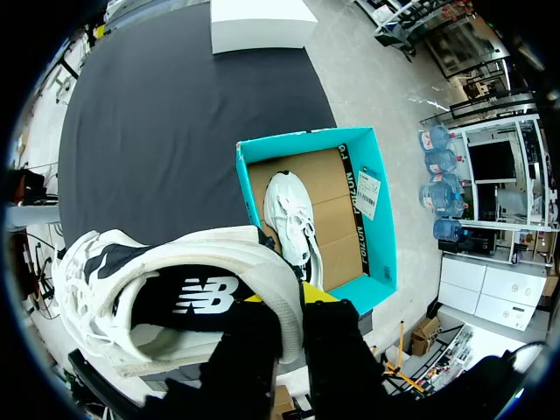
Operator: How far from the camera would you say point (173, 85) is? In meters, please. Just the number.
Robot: 0.332
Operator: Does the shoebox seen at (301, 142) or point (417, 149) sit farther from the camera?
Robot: point (417, 149)
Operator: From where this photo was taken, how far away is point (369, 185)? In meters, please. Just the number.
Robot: 0.408
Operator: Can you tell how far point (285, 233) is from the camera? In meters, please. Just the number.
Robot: 0.367
